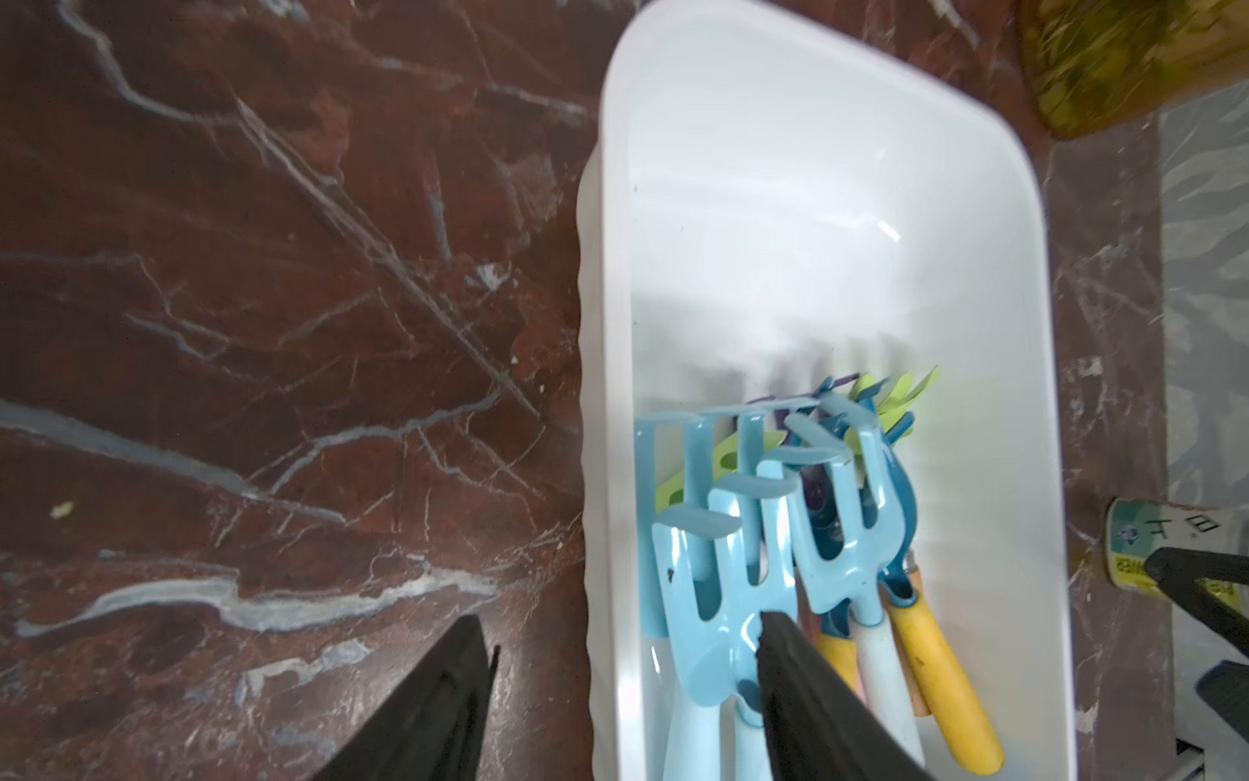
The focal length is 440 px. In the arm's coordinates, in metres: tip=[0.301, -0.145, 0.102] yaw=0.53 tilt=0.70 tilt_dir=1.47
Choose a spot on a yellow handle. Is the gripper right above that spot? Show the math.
Yellow handle: at (947, 690)
Going straight down, the gripper lands at: (521, 539)
Error right in the picture ≈ 0.210 m
Error up in the picture ≈ -0.084 m
Picture right, in the arm's axes = (cos(yaw), sin(yaw)) = (cos(0.53), sin(0.53)) = (0.863, 0.506)
Picture up, in the arm's axes = (-sin(yaw), cos(yaw)) = (-0.506, 0.863)
Move = error right × picture right + error up × picture up = 0.210 × (0.863, 0.506) + (-0.084) × (-0.506, 0.863) = (0.224, 0.034) m
New position = tip + move = (0.301, -0.145) + (0.224, 0.034) = (0.525, -0.111) m
Length of the move = √(0.224² + 0.034²) = 0.227 m
Lined up (within 0.02 m)? 0.227 ≥ 0.02, so no
